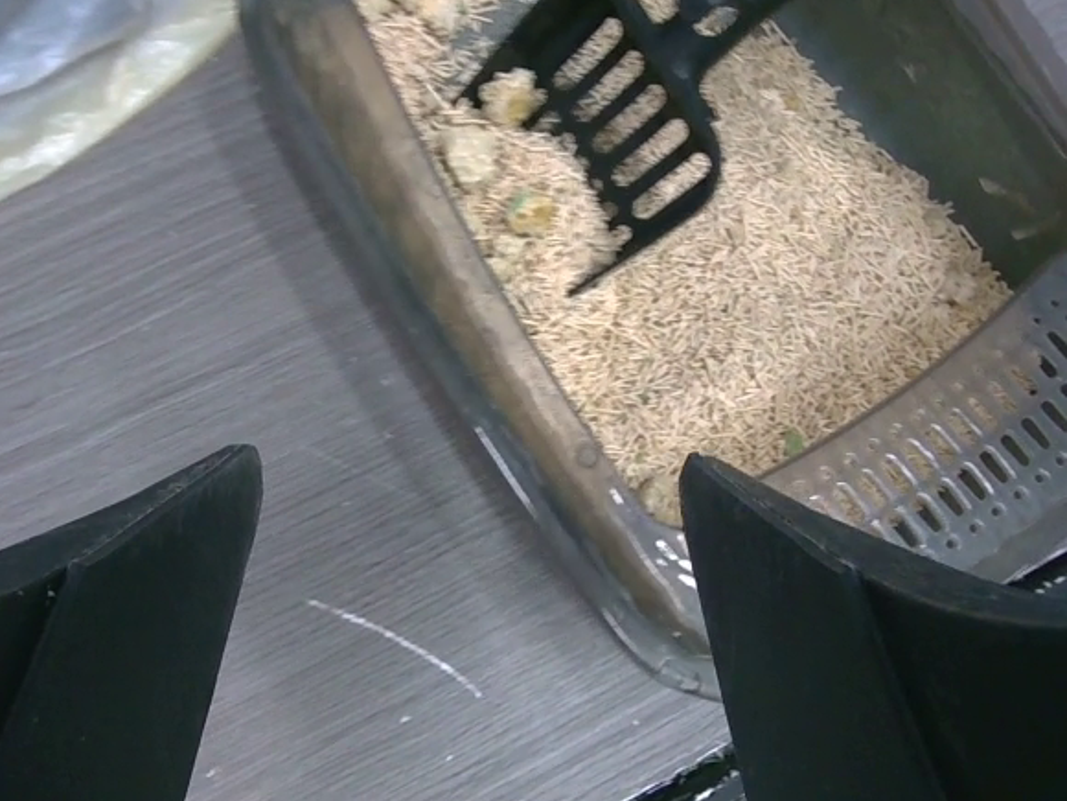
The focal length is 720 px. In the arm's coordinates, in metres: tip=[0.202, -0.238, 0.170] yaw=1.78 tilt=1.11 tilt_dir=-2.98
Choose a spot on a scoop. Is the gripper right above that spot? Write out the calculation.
Scoop: pixel (617, 122)
Where the gripper would land: (435, 504)
Gap right in the picture ≈ 0.063 m
Gap up in the picture ≈ 0.141 m
Picture right, in the arm's axes = (cos(yaw), sin(yaw)) = (cos(1.78), sin(1.78)) = (-0.208, 0.978)
Picture up, in the arm's axes = (-sin(yaw), cos(yaw)) = (-0.978, -0.208)
Move = gap right × picture right + gap up × picture up = 0.063 × (-0.208, 0.978) + 0.141 × (-0.978, -0.208) = (-0.151, 0.032) m
Goal = tip + move = (0.202, -0.238) + (-0.151, 0.032) = (0.051, -0.206) m
Length of the move = √((-0.151)² + 0.032²) = 0.154 m
Lined up (within 0.02 m)? 0.154 ≥ 0.02, so no
